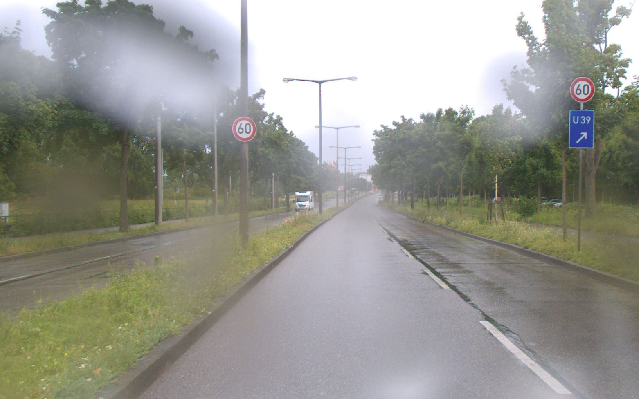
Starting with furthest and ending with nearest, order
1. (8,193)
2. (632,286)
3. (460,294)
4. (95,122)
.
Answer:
(8,193), (95,122), (632,286), (460,294)

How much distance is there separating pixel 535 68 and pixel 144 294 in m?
11.6

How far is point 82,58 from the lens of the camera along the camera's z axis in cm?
3046

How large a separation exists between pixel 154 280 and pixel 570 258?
9.74m

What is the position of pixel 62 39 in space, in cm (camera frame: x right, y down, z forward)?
(-1192, -707, 3130)

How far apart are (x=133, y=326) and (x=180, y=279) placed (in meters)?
3.69

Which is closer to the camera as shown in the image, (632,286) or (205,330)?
(205,330)

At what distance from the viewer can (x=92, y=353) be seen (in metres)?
5.77

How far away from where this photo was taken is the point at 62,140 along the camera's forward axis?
30.0 meters

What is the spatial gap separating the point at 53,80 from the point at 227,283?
26.8 metres

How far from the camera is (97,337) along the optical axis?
616 centimetres

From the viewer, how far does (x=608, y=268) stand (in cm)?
1308

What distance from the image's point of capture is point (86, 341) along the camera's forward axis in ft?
20.2

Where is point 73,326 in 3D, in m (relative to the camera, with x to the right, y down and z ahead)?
(-2.40, 1.19, 6.59)

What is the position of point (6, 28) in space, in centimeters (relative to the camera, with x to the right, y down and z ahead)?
(-956, -499, 2073)

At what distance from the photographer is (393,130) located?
7031 centimetres

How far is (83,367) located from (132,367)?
36 cm

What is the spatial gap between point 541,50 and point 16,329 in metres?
17.3

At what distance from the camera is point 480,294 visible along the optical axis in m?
10.6

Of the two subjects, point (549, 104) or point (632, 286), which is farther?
point (549, 104)

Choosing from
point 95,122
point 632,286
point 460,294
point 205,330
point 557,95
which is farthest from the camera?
point 95,122

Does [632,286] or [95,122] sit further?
[95,122]

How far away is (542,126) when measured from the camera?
19611mm
